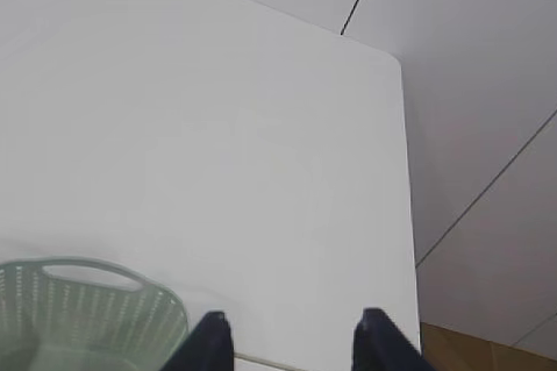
The distance from the gripper fingertips to the green basket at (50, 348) is what? Give it in inches. Tell me briefly. roughly 15.5 in
